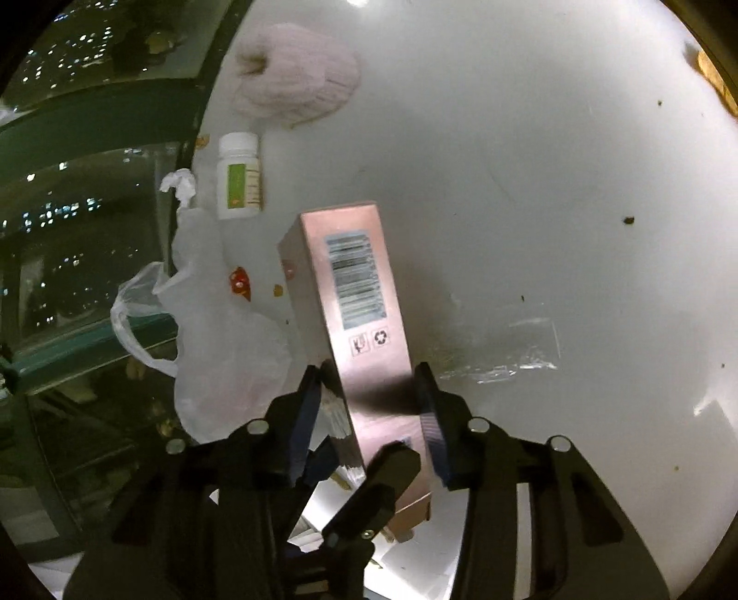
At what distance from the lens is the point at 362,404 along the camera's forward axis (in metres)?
0.099

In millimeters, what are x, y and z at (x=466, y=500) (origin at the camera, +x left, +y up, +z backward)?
(-63, -122, -138)

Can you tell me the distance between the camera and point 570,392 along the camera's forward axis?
8.5 cm

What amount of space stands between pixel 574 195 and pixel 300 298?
10.6cm

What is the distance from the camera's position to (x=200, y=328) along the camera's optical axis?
0.196 m

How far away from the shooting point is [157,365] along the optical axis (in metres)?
0.239

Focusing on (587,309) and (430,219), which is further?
(430,219)

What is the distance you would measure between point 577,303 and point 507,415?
0.192 ft

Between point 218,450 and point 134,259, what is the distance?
526 millimetres

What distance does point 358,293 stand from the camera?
96 mm

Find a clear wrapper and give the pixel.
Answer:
(521,356)

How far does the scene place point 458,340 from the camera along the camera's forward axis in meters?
0.116

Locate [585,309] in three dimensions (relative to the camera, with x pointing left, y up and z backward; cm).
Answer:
(-7.6, -0.1, -7.6)

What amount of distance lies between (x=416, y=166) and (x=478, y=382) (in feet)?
0.314

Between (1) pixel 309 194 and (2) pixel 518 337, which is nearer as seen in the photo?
(2) pixel 518 337

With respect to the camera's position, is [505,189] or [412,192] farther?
[412,192]

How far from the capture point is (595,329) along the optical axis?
75 millimetres

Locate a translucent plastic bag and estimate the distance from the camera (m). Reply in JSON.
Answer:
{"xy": [217, 333], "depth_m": 0.197}

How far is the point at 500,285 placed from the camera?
9.7 cm
